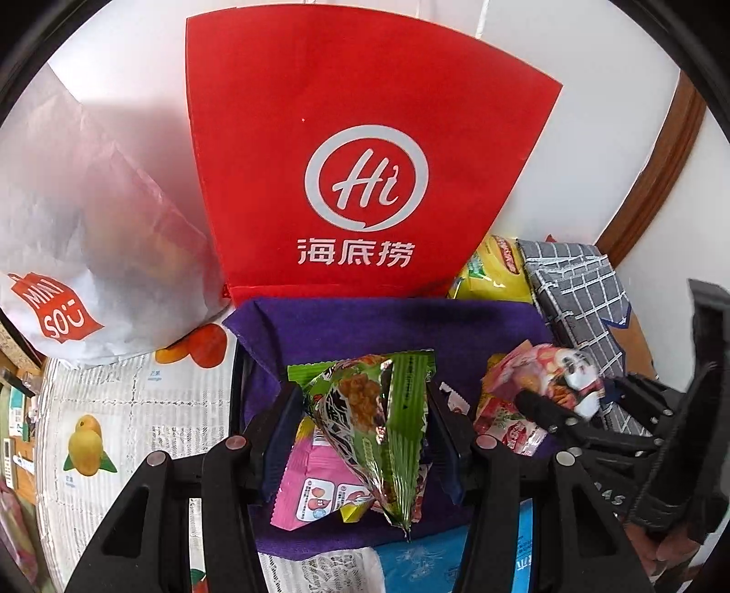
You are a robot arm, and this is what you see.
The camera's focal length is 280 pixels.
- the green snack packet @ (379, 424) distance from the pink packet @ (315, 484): 8.8 centimetres
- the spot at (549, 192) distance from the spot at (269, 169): 39.6 centimetres
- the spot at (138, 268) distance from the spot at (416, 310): 25.3 centimetres
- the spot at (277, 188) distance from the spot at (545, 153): 34.5 centimetres
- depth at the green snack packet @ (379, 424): 9.0 centimetres
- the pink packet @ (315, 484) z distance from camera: 14.3 centimetres
